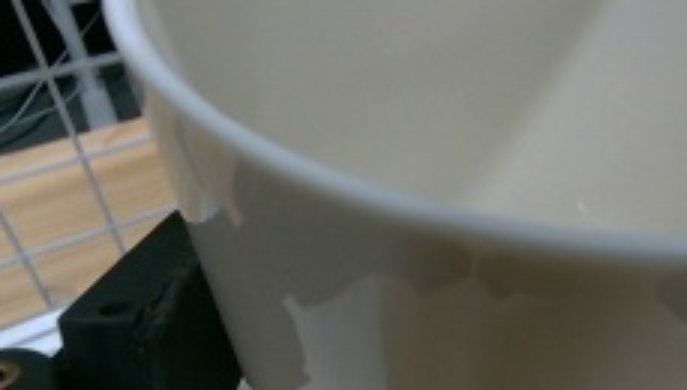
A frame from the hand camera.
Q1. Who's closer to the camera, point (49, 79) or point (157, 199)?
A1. point (49, 79)

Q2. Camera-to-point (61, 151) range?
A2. about 0.320 m

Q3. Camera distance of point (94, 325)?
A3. about 0.073 m

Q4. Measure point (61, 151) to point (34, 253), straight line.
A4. about 0.120 m

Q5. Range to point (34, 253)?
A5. about 0.210 m

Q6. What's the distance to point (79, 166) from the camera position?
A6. about 0.306 m

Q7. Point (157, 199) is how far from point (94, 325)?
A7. about 0.214 m

